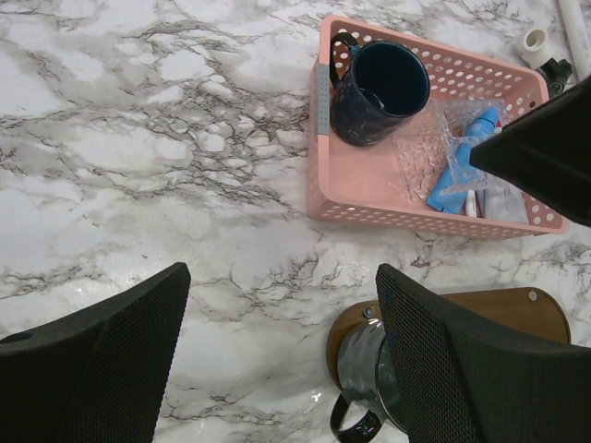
The range offset of the point at x=237, y=87 beyond the point at x=427, y=422 is 12.8 inches.
Looking at the point at x=511, y=294 and the point at x=95, y=225, the one further back is the point at x=511, y=294.
Measured in 3D, the distance from the point at x=221, y=142 to the point at x=511, y=294 is 14.8 inches.
The camera's distance to the point at x=227, y=86 comes out to 16.3 inches.
Measured from the camera, the point at x=221, y=142 is 15.6 inches away.
From the lens, the point at x=68, y=332 is about 3.1 inches away.
